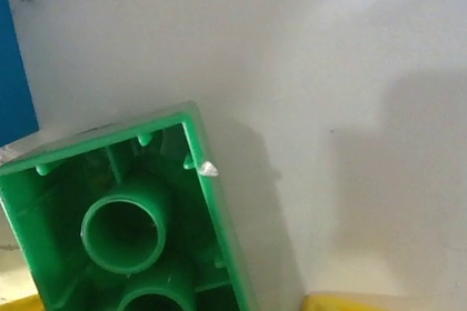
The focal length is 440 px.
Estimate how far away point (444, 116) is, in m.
0.082
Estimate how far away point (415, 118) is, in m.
0.083
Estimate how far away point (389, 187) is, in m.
0.086
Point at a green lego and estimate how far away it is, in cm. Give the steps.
Pixel: (117, 212)
Edges: (46, 309), (237, 252)
Size in the image = √((237 − 46)² + (309 − 252)²) = 199 px
Physical size ≈ 3.4 cm
Depth = focal length × physical size ÷ size in the image = 440 × 3.4 ÷ 199 = 7.5 cm
